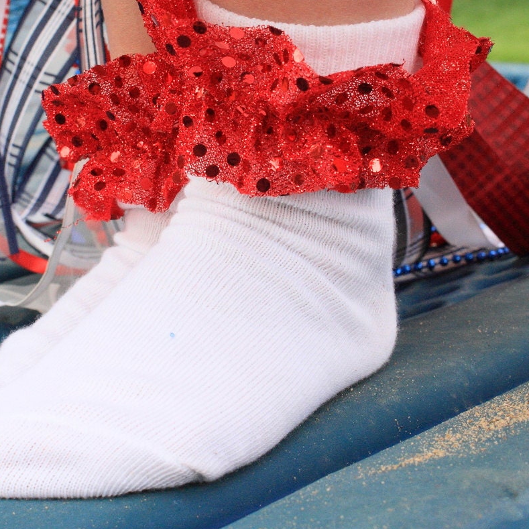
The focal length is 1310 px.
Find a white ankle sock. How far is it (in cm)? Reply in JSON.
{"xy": [203, 338], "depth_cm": 34.8}
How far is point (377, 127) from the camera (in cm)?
35.2
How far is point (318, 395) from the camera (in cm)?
36.3
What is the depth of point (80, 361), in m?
0.35
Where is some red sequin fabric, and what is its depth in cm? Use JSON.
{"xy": [252, 110], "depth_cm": 35.1}
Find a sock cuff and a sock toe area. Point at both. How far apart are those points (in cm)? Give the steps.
Sock cuff: pixel (336, 38), depth: about 35.8 cm
Sock toe area: pixel (52, 462), depth: about 32.8 cm
Offset across the image: about 13.4 cm
Depth offset = 35.8 - 32.8 = 3.0 cm
Distance = sqrt(offset across the image^2 + depth offset^2) = sqrt(13.4^2 + 3.0^2) = 13.7 cm
